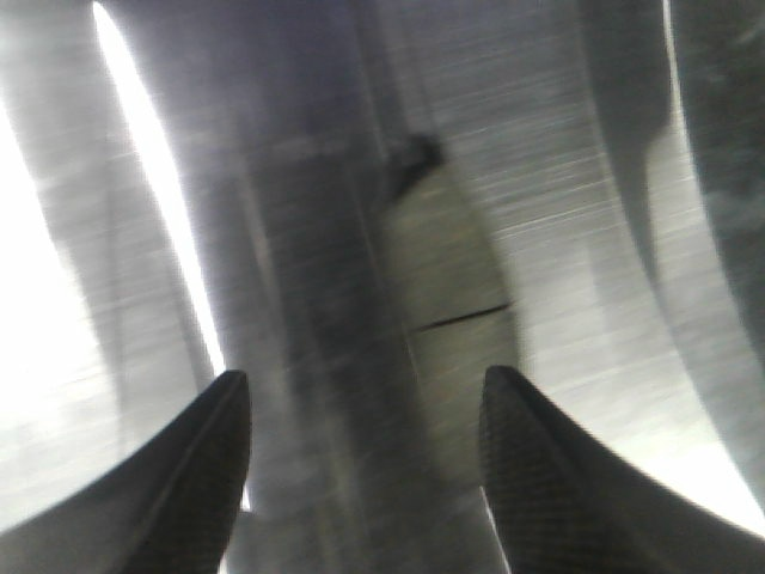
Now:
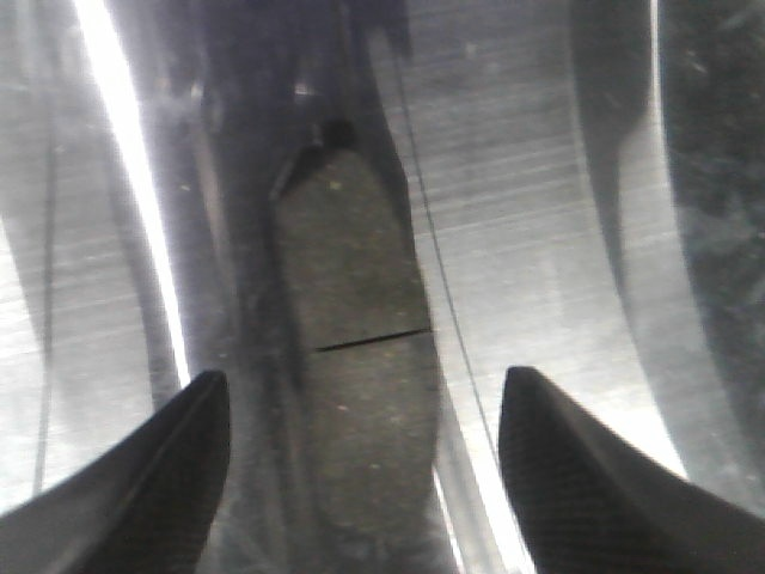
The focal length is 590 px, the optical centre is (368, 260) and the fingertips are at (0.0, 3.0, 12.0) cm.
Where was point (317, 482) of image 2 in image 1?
[427, 441]
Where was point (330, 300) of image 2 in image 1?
[432, 286]
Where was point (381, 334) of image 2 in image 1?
[472, 312]
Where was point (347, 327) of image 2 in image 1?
[446, 306]
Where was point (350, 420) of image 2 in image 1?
[451, 385]
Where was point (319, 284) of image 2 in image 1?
[424, 273]
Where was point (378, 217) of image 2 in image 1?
[465, 217]
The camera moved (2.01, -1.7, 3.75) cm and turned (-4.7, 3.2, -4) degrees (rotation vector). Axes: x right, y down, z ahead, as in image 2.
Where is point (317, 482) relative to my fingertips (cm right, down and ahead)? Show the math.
Match in image 1: (427, 441)
Lens distortion: small
With the camera's turn undone = (427, 441) rotated by (4.7, -3.2, 4) degrees = (382, 391)
Parallax in y = 391 - 482 = -91 px
Pixels from centre = 391 - 260 = 131 px
Depth = (focal length × move down - pixels from centre × move ahead) / parallax = (590 × (-1.7) - 131 × 3.75) / (-91) = (-1003 - 491.25) / (-91) = -1494.25 / (-91) = 16.4 cm
Right of the camera = (x - centre x) × depth / focal length = (317 - 368) × 16.4 / 590 = -1.4 cm
Down from the camera = (y - centre y) × depth / focal length = (482 - 260) × 16.4 / 590 = 6.2 cm
From the fingertips = (right, down, depth) - fingertips = (-1.4, 6.2, 16.4) - (0.0, 3.0, 12.0) = (-1.4, 3.2, 4.4) cm
Between the fingers? no
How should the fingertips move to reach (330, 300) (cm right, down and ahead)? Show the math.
Match in image 1: (432, 286)
Lens distortion: small
With the camera's turn undone = (432, 286) rotated by (4.7, -3.2, 4) degrees = (399, 241)
Parallax in x = 399 - 330 = 69 px
Pixels from centre = 399 - 368 = 31 px
Depth = (focal length × move right - pixels from centre × move ahead) / parallax = (590 × 2.01 - 31 × 3.75) / 69 = (1185.9 - 116.25) / 69 = 1069.65 / 69 = 15.5 cm
Right of the camera = (x - centre x) × depth / focal length = (330 - 368) × 15.5 / 590 = -1.0 cm
Down from the camera = (y - centre y) × depth / focal length = (300 - 260) × 15.5 / 590 = 1.1 cm
From the fingertips = (right, down, depth) - fingertips = (-1.0, 1.1, 15.5) - (0.0, 3.0, 12.0) = (-1.0, -1.9, 3.5) cm
Between the fingers? no
